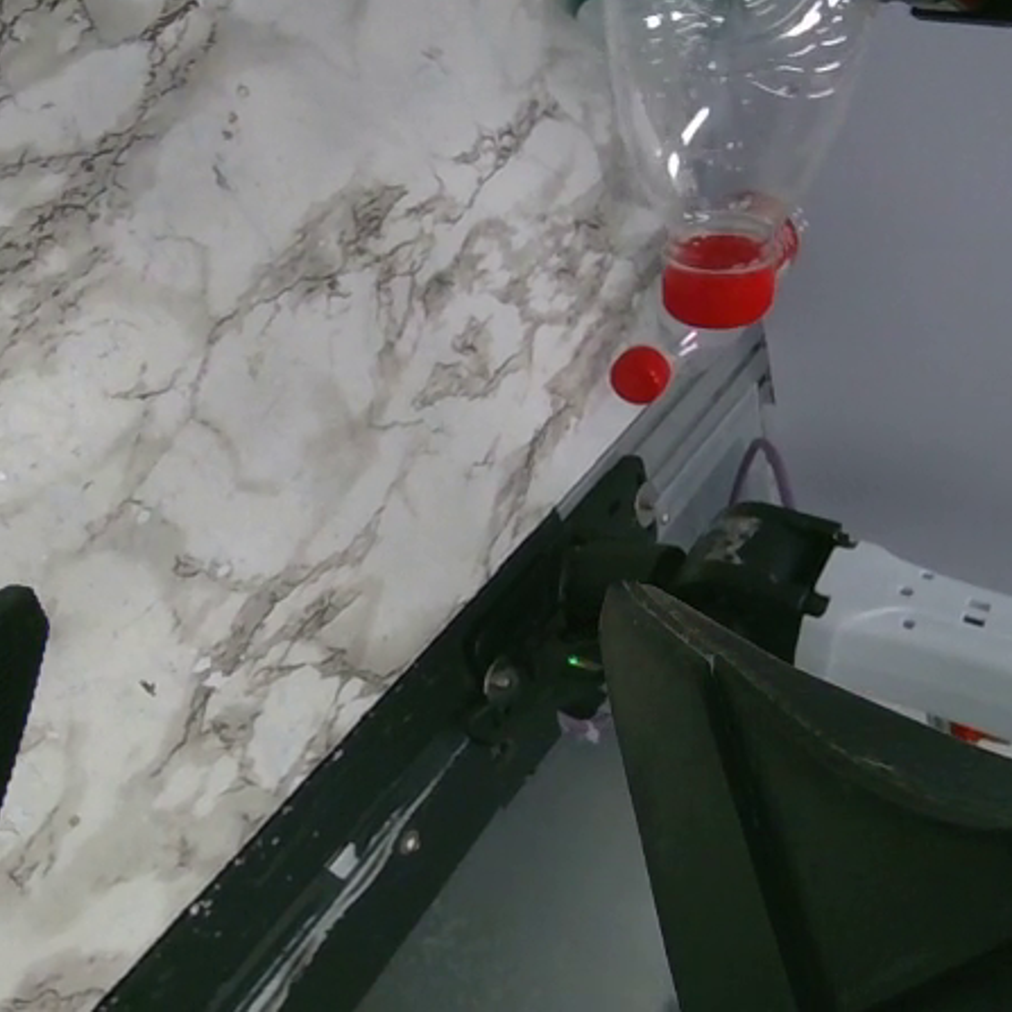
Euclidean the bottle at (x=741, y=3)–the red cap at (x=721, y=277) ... 7.4 centimeters
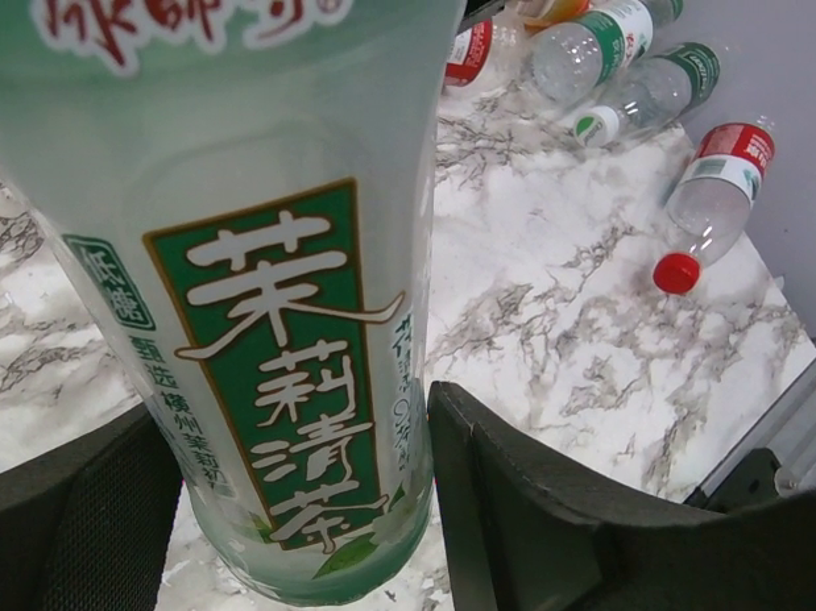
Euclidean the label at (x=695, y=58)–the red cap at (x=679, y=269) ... 20.7 centimeters
